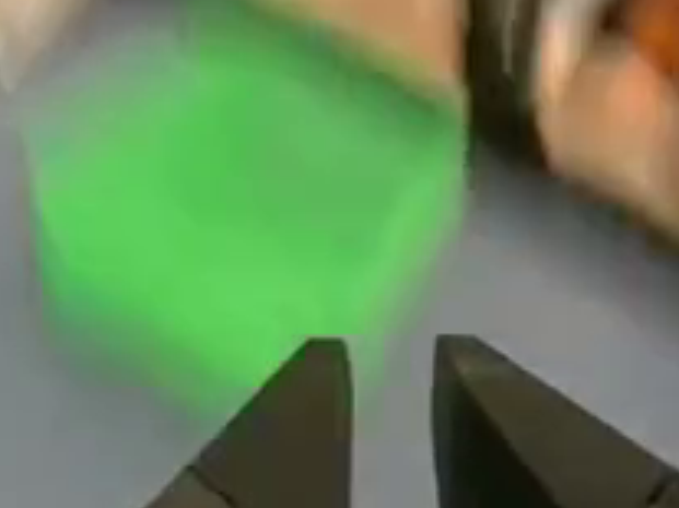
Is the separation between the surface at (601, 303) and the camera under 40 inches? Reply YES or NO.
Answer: YES.
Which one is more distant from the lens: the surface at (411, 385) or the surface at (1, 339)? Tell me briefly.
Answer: I'd go with the surface at (411, 385).
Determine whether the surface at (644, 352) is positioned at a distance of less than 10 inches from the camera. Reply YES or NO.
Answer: NO.
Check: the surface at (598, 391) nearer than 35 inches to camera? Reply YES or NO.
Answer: YES.
